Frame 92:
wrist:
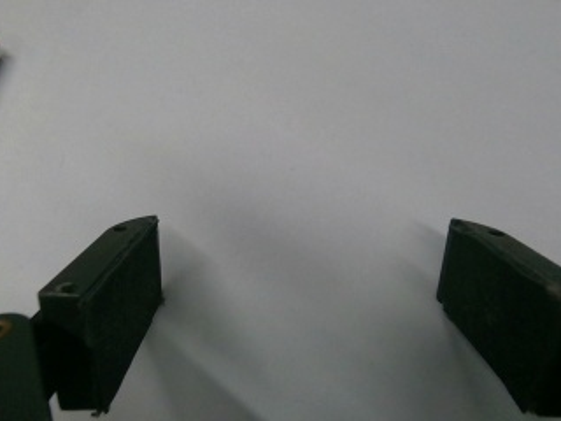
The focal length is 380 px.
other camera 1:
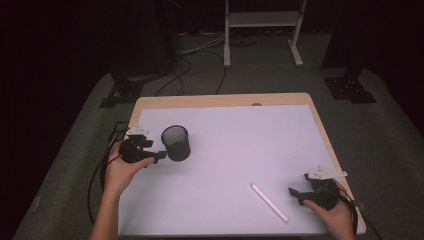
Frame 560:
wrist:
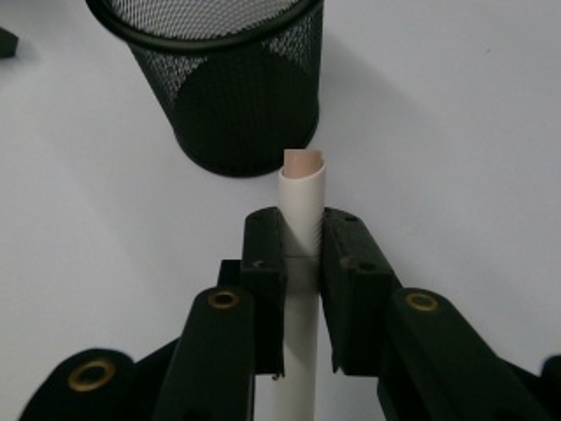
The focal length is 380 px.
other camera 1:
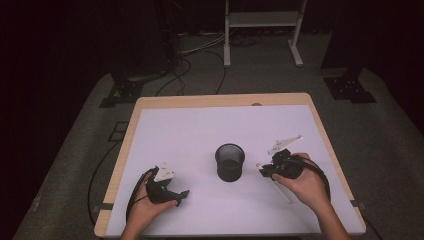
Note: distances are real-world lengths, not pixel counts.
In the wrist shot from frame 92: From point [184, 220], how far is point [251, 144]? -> 3.4 cm
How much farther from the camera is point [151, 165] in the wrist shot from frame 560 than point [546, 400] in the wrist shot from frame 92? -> 14.3 cm
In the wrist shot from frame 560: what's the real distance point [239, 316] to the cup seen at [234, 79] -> 9.4 cm
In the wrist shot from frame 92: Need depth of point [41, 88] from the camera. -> 13.6 cm
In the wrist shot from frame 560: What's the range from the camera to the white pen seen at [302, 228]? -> 8.9 cm
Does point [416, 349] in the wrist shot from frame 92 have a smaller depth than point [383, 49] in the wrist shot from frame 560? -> yes
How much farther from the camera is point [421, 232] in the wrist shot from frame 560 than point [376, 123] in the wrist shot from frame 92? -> 5.7 cm
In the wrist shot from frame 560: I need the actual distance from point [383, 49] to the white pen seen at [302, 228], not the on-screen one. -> 18.2 cm
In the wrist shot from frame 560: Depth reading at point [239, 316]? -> 6.4 cm
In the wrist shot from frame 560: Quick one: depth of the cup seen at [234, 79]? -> 13.2 cm
